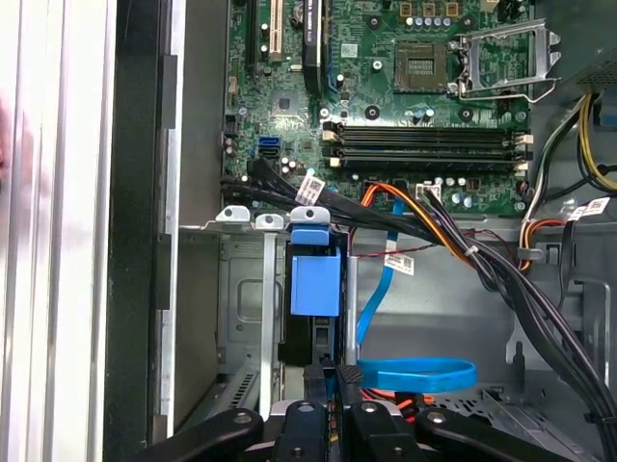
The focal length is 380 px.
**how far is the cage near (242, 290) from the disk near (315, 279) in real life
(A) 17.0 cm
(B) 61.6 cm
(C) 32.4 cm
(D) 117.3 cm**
A

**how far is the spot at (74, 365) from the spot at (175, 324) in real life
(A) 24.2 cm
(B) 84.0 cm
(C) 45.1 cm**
A

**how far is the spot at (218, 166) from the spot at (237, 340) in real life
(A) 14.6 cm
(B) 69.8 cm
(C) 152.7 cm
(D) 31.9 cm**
A

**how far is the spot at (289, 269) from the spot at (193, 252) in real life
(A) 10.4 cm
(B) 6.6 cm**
A

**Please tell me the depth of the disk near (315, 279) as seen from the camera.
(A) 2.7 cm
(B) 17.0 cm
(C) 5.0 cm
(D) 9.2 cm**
B

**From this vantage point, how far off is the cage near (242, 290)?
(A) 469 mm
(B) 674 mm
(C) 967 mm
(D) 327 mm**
D

